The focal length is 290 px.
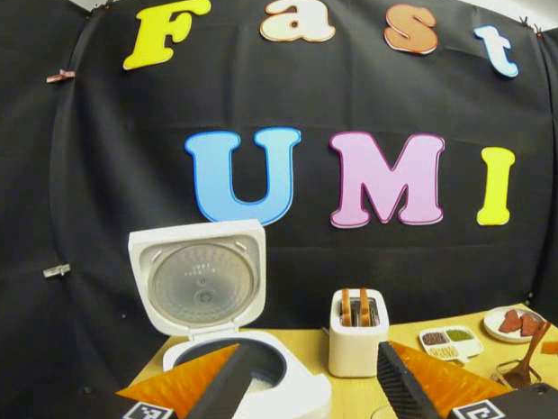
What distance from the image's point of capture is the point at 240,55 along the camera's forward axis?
73.2cm

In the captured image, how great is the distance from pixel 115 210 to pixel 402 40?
3.564ft

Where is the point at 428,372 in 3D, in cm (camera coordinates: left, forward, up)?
(-6.2, 9.2, -7.9)

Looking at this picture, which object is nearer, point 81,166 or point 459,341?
point 459,341

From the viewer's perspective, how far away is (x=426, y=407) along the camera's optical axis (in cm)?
6.6

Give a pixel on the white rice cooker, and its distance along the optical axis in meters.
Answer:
(262,404), 0.302 meters

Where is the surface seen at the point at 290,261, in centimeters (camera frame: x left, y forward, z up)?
(-3.1, 82.0, -17.1)

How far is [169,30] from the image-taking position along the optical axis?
716 mm

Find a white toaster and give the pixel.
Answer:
(355, 332)

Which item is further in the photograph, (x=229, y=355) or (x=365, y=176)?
(x=365, y=176)

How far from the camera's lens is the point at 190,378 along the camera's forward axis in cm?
10.2

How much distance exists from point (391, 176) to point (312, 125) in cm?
27.6

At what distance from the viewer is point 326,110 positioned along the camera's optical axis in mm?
753

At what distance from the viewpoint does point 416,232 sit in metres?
0.797

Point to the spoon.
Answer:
[527, 356]

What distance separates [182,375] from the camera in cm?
10.3

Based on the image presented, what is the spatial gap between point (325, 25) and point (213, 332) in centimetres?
97.4

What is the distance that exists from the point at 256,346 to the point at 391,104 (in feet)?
2.598

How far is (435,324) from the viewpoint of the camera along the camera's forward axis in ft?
2.434

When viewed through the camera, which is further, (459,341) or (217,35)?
(217,35)
